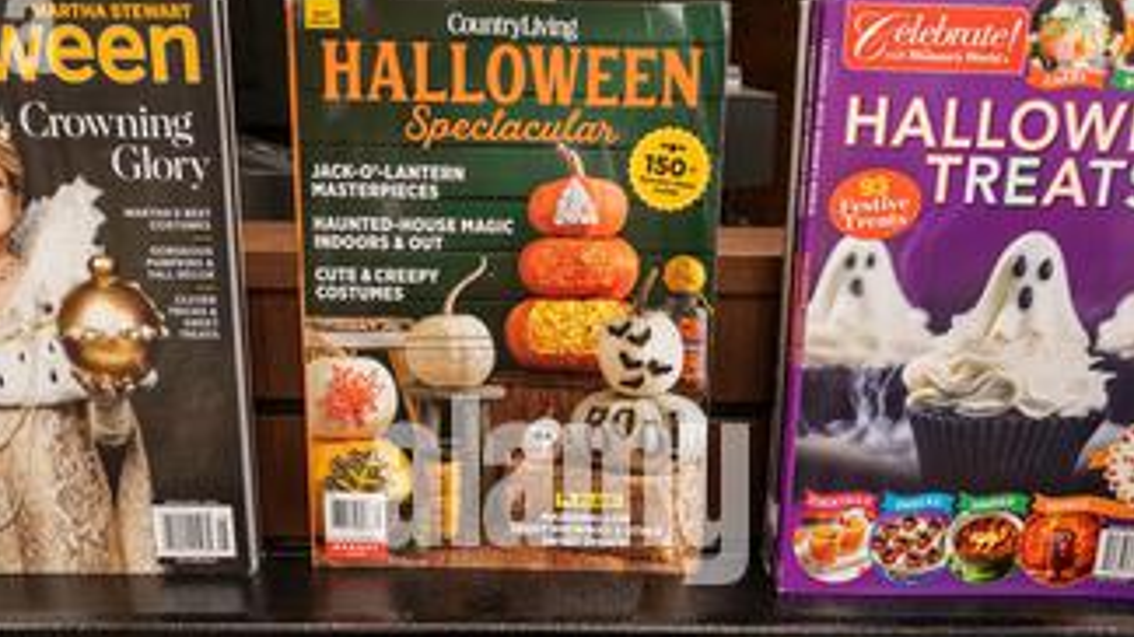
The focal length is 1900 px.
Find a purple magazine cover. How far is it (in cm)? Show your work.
Pixel: (1027, 288)
Edges: (929, 589), (1118, 1)
Apparent size = sqrt((1118 - 929)^2 + (589 - 1)^2) = 618 px
Physical size: about 28.0 cm
Depth = focal length * physical size / apparent size = 1900 * 28.0 / 618 = 86.1 cm
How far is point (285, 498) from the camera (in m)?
0.966
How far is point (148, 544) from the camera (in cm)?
91.3
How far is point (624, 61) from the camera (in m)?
0.838
